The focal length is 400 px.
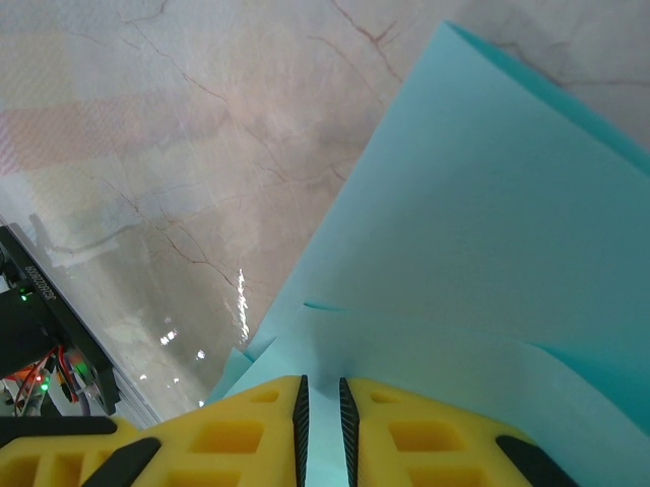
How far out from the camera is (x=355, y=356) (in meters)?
0.09

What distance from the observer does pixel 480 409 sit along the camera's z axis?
68mm

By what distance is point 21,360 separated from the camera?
0.995 feet

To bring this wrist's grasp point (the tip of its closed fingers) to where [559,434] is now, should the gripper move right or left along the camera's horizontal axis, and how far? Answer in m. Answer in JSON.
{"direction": "right", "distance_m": 0.034}

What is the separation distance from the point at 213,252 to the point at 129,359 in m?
0.16

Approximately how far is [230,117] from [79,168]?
0.368 ft

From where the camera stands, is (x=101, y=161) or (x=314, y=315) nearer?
(x=314, y=315)

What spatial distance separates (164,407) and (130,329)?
5.1cm

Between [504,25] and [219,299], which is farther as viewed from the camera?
[219,299]

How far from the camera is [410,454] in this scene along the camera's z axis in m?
0.06

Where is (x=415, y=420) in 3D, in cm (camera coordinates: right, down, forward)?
(1.6, 3.0, 6.8)

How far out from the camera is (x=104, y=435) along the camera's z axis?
0.12 metres

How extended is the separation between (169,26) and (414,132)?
6.4cm

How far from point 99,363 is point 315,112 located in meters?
0.28

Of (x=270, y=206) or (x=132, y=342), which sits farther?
(x=132, y=342)

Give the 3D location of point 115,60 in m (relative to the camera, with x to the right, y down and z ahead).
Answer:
(-0.056, -0.051, 0.109)

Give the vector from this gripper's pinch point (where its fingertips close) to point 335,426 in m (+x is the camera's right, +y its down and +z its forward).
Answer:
(0.002, 0.011, 0.008)

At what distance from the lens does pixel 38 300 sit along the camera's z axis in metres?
0.31

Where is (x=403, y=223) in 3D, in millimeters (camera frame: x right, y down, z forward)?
(14, -3, 65)

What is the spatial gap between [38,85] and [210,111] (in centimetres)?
11.7

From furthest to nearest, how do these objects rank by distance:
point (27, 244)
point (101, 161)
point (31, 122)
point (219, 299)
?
point (27, 244), point (31, 122), point (101, 161), point (219, 299)

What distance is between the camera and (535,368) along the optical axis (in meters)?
0.06

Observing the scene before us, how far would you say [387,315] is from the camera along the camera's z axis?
2.97 inches

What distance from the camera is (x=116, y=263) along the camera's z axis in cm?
17.8

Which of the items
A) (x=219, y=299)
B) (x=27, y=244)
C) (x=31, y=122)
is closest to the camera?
(x=219, y=299)

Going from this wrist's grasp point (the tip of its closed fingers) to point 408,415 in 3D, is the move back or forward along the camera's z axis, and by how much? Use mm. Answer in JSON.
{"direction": "back", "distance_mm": 24}

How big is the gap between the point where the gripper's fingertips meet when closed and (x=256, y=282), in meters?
0.03
